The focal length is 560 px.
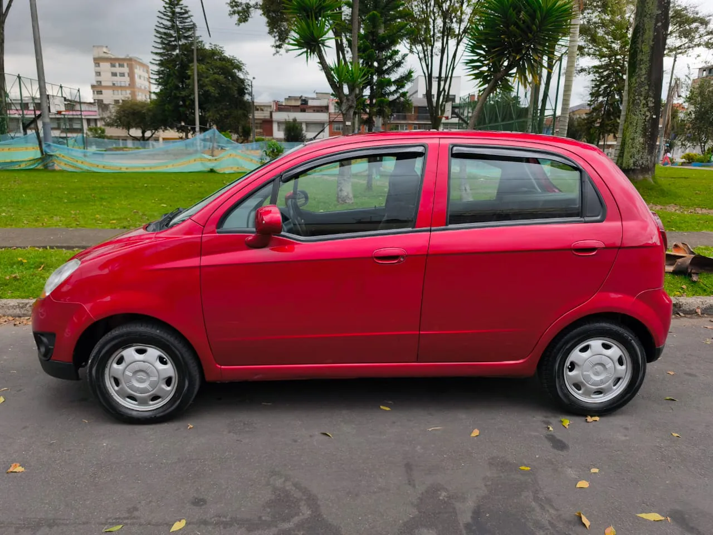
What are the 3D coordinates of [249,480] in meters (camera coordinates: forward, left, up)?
(2.90, 0.55, -1.09)

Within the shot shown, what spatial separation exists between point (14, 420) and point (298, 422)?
5.86ft

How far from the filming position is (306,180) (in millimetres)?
3531

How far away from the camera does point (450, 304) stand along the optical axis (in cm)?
341

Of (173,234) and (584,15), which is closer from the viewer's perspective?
(173,234)

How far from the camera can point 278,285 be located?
10.9ft

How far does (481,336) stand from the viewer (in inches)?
137

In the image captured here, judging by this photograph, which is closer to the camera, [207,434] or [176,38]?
[207,434]

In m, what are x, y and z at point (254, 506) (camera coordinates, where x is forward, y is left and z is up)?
(2.69, 0.49, -1.14)

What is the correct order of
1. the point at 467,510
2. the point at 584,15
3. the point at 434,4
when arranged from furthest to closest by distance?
1. the point at 584,15
2. the point at 434,4
3. the point at 467,510

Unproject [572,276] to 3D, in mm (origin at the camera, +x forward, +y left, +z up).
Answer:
(3402, -1300, -52)

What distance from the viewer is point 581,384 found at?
3.58 metres

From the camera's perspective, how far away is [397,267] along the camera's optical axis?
10.8ft

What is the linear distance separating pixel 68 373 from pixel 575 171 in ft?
11.0

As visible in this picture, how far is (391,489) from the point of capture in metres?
2.83

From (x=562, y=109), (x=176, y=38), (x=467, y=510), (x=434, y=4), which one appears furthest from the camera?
(x=176, y=38)

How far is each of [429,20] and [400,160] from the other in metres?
22.4

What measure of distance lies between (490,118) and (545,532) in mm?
17965

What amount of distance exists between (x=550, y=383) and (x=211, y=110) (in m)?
60.8

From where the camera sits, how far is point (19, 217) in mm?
10023

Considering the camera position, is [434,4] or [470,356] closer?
[470,356]

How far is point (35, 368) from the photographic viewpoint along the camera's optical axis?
441 centimetres

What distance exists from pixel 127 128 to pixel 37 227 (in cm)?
7754
